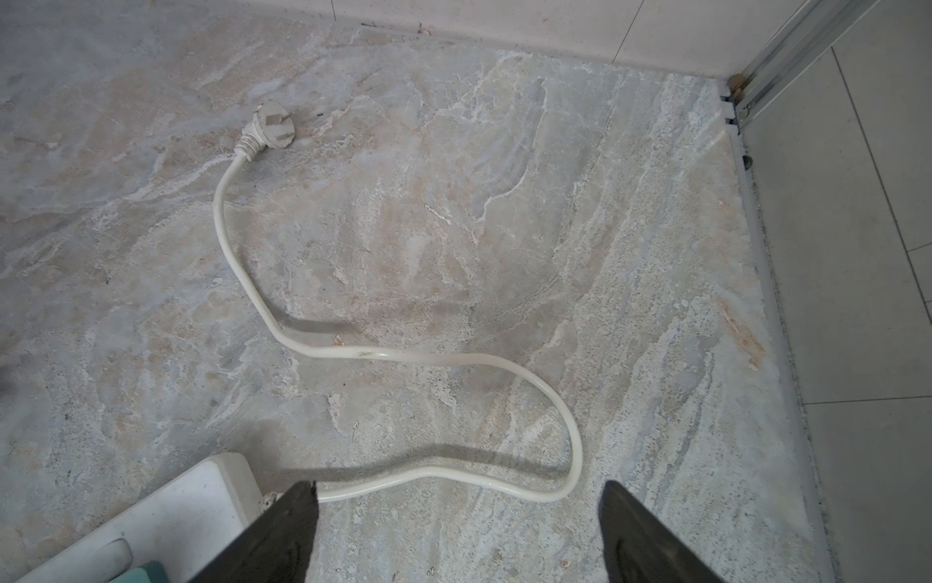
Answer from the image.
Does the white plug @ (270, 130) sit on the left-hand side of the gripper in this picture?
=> yep
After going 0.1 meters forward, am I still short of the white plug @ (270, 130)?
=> yep
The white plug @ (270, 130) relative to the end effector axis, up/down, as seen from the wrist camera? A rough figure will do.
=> 0.09 meters up
